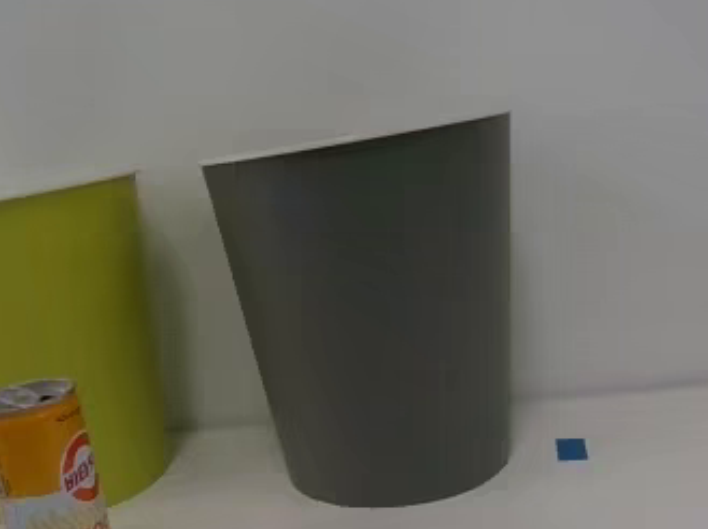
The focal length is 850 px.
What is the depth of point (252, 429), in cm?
73.5
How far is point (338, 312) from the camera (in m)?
0.494
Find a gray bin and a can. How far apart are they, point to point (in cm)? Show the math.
Gray bin: at (379, 315), depth ≈ 49.1 cm
Can: at (39, 459), depth ≈ 40.8 cm
Offset in the image plane ≈ 19.1 cm
Depth offset = 49.1 - 40.8 = 8.3 cm
Total distance = sqrt(offset in the image plane^2 + depth offset^2) = sqrt(19.1^2 + 8.3^2) = 20.8 cm
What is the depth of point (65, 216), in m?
0.538
